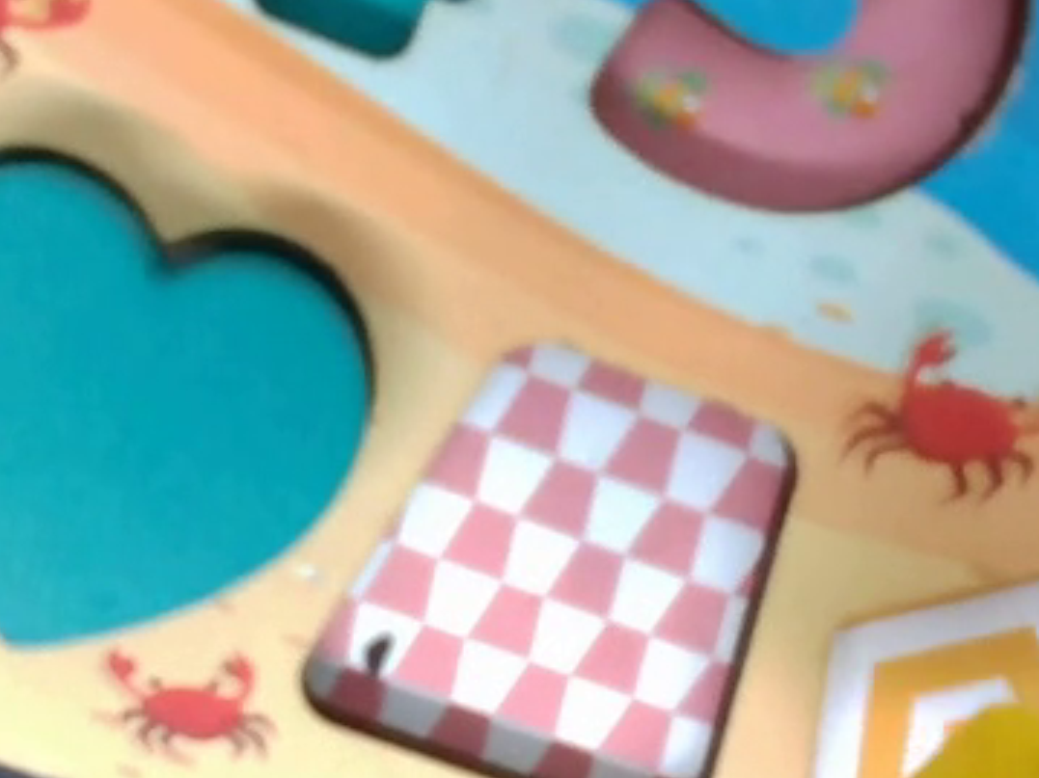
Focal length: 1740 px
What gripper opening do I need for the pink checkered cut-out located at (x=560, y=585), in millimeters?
30 millimeters.

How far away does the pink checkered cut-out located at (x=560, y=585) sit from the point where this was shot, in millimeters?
140 millimeters.

